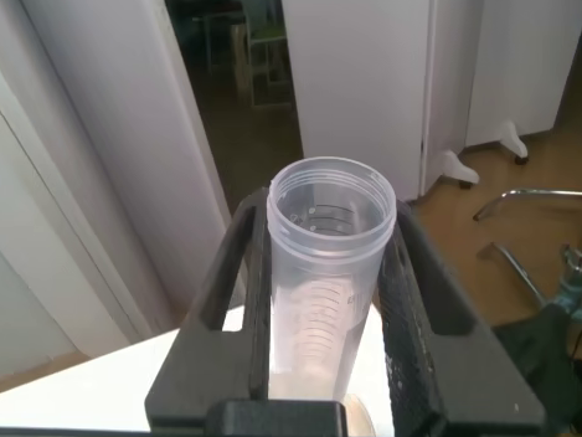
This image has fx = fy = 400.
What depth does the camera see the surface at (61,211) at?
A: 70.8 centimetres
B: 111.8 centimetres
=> A
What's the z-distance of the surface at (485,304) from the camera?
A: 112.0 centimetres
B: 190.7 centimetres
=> A
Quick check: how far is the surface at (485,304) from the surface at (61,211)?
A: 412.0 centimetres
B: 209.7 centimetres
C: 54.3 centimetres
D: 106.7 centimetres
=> D
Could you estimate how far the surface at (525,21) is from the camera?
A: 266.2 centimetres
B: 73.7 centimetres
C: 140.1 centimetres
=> C
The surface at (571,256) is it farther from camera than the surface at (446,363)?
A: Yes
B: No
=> A
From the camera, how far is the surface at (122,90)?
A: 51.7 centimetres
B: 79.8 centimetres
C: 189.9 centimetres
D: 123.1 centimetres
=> B
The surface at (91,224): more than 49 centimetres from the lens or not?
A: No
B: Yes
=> B
